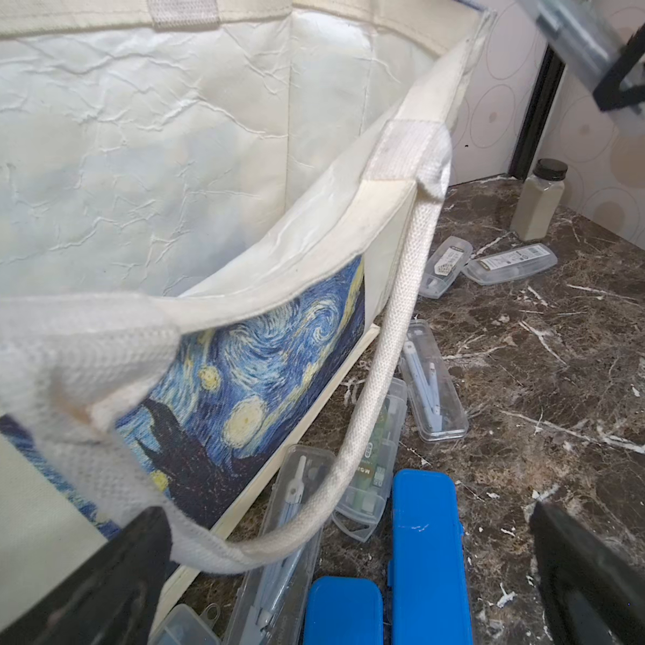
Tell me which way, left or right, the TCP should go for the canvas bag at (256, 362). Left, as far as I can tell.
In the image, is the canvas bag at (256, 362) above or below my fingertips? The canvas bag at (256, 362) appears above the fingertips in the image.
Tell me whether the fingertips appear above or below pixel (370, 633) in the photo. In the photo, the fingertips are above pixel (370, 633).
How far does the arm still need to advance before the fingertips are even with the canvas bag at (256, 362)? About 0.119 meters.
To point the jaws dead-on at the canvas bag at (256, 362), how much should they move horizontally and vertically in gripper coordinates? Move 0.055 meters left and 0.029 meters down.
